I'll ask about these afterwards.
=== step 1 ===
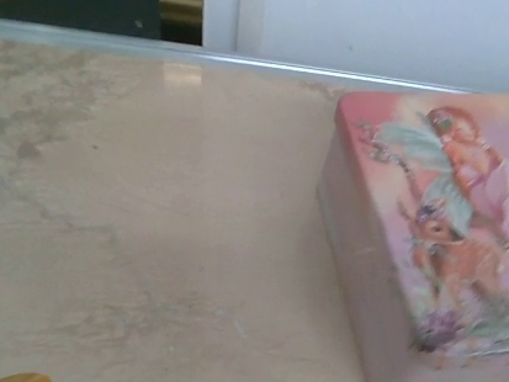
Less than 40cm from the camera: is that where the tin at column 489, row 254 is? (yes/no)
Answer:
Yes.
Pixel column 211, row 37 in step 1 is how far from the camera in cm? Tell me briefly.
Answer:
That's 54.9cm.
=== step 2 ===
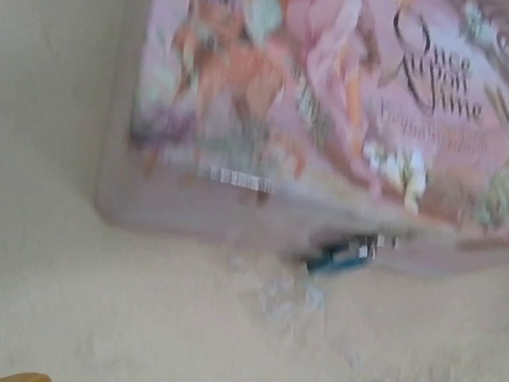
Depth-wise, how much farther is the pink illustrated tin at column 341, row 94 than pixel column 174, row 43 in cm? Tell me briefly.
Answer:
The pink illustrated tin at column 341, row 94 is 3.4cm farther back.
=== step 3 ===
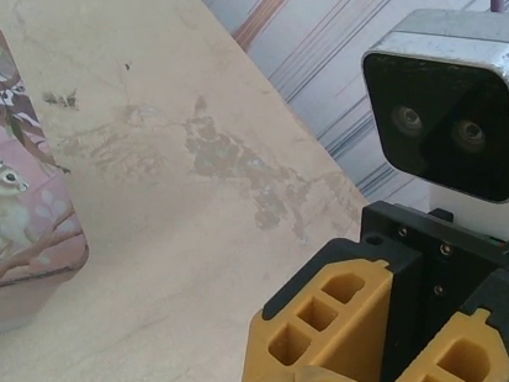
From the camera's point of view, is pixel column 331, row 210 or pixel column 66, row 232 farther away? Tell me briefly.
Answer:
Pixel column 331, row 210 is the farther one.
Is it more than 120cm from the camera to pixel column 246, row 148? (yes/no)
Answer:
No.
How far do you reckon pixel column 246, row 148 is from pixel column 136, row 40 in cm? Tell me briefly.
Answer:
Around 16.8cm.
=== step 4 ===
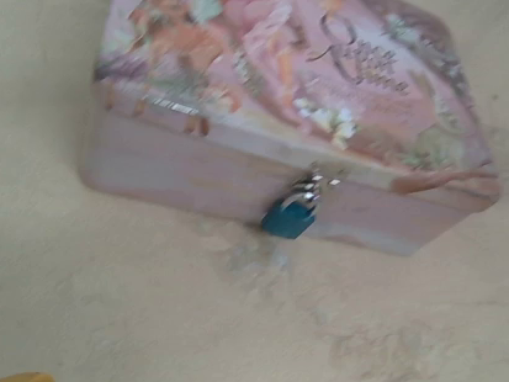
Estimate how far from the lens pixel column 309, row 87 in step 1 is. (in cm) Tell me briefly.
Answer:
The depth is 45.0cm.
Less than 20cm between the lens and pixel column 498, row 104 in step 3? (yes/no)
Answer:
Yes.
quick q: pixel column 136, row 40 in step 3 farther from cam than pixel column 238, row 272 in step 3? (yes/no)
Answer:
Yes.
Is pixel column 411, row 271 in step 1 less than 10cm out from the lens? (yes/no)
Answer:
No.
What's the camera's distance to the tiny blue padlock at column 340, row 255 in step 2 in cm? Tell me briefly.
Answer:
I'd say 23.4cm.
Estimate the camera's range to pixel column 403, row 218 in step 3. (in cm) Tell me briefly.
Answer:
Close to 15.4cm.
